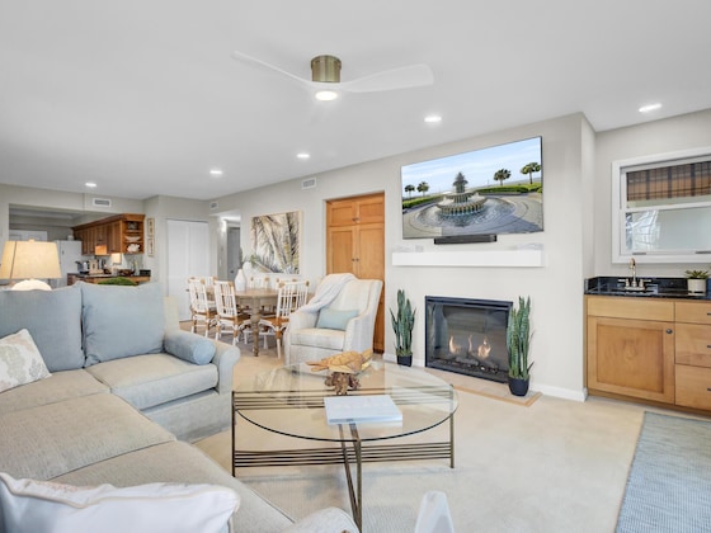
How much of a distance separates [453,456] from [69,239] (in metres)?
10.8

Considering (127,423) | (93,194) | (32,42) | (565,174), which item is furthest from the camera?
(93,194)

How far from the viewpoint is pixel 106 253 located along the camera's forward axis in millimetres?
7905

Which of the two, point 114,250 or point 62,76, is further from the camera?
point 114,250

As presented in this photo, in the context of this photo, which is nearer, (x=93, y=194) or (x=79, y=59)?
(x=79, y=59)

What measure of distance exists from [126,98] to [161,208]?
167 inches

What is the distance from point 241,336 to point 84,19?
14.7ft

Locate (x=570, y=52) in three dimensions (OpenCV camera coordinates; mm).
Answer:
(1255, -1251, 2312)

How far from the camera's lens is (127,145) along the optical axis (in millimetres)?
3930

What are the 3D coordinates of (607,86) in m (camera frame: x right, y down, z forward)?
(1.75, -1.25, 2.76)

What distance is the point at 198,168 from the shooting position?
4920mm

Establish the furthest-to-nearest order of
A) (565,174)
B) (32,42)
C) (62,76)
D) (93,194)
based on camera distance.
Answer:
1. (93,194)
2. (565,174)
3. (62,76)
4. (32,42)

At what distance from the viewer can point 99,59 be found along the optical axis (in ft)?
7.45

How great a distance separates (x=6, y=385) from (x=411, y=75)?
8.56ft

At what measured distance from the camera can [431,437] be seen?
8.12 ft

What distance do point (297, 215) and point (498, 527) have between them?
4.48 m

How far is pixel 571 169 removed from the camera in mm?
3260

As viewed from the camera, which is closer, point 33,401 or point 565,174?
point 33,401

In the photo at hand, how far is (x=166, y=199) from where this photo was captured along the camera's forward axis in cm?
673

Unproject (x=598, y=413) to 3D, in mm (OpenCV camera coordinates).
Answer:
(1829, 1105, 2990)

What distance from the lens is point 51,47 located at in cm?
214

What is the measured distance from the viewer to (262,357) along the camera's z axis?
459 centimetres

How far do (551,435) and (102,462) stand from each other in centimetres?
255
